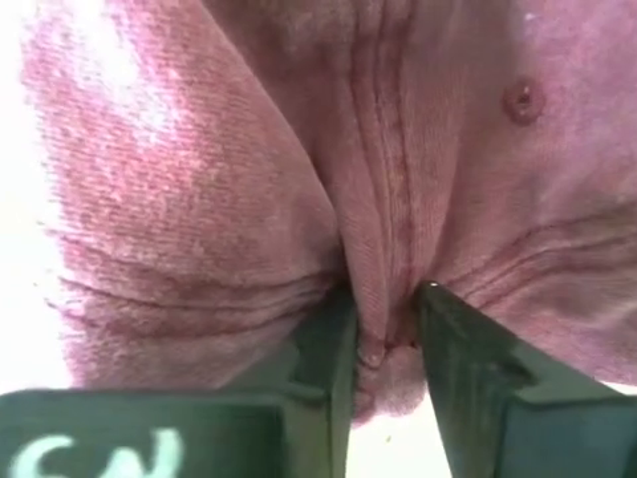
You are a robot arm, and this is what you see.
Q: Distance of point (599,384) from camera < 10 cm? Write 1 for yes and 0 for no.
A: 1
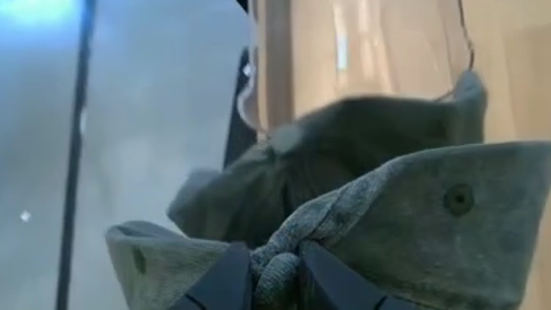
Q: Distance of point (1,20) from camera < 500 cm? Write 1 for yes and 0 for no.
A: 1
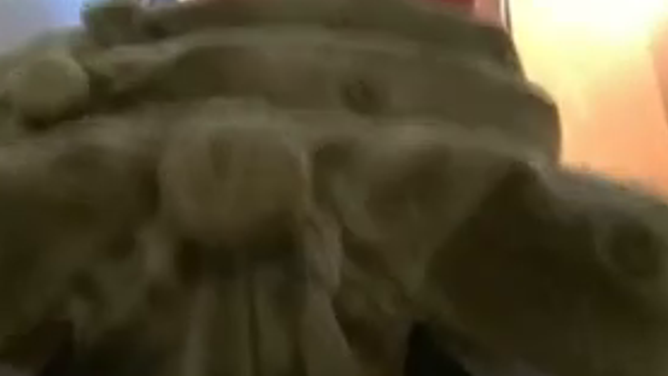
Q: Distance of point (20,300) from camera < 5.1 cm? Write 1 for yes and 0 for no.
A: 0
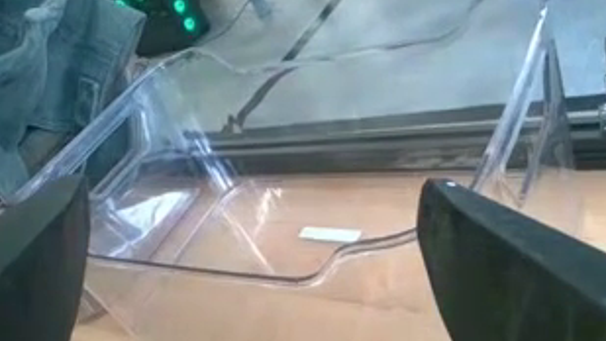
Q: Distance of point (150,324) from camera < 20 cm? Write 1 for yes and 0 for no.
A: 0
